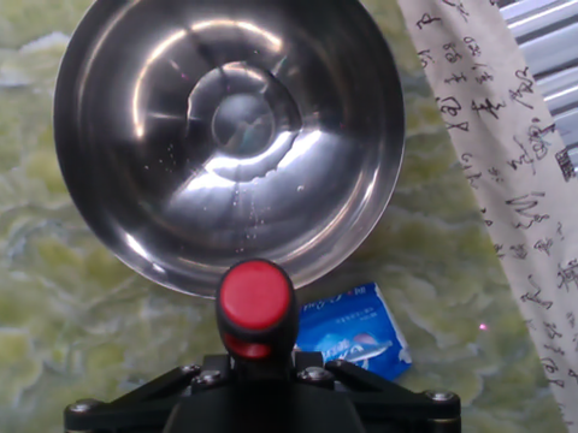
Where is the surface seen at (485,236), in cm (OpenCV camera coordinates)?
(20.5, 2.1, 57.5)

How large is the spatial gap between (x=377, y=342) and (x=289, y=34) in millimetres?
311

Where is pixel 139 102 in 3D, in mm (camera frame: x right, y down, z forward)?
(-124, -94, 447)

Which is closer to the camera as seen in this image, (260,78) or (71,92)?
(71,92)

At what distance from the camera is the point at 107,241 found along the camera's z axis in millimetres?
447

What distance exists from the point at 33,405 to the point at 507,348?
0.54 meters

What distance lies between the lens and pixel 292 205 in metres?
0.54

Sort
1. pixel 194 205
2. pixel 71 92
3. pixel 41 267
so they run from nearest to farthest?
pixel 71 92 → pixel 194 205 → pixel 41 267

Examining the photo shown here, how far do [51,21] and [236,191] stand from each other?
0.817 ft

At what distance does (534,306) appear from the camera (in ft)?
1.92

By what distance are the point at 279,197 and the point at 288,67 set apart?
0.13 m

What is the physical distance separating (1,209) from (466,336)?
519mm

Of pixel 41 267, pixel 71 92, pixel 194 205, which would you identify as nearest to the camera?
pixel 71 92

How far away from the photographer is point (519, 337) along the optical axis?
23.63 inches

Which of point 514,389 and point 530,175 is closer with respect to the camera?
point 530,175

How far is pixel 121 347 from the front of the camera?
0.61 m

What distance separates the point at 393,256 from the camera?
1.906 ft

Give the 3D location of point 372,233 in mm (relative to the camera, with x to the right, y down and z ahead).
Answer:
(88, 18, 576)

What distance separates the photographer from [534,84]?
0.54 m

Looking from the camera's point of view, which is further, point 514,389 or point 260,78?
point 514,389

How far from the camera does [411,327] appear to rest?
60.0cm

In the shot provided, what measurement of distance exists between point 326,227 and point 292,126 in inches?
4.65

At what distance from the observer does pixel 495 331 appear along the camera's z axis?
0.60 m
